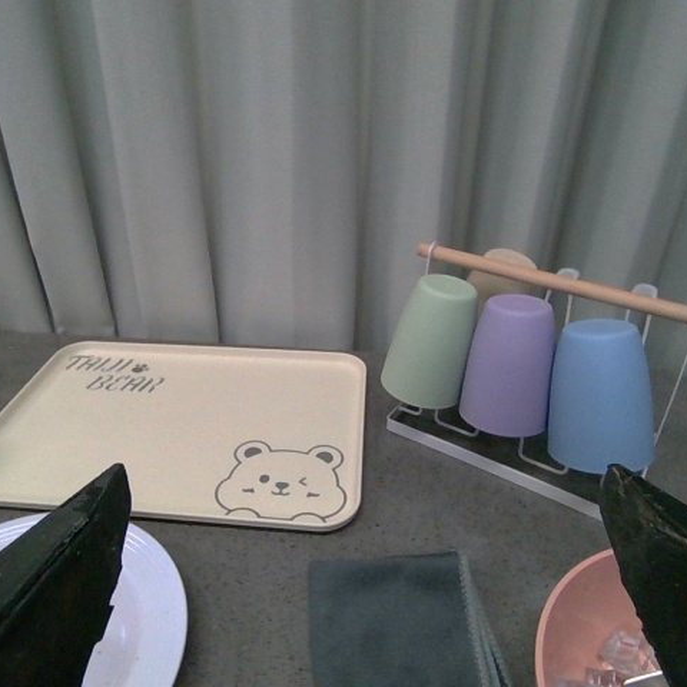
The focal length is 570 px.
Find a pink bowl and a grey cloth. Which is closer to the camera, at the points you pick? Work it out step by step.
Pink bowl: at (574, 623), depth ≈ 32.4 cm
Grey cloth: at (400, 621), depth ≈ 38.2 cm
Compare the depths: 32.4 < 38.2
Closer to the camera: pink bowl
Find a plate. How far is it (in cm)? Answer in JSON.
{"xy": [139, 651], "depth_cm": 35.5}
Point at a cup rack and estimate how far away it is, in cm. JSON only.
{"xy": [438, 430], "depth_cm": 56.0}
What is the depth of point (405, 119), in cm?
59.4
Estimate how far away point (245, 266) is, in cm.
68.6
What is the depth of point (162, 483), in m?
0.52
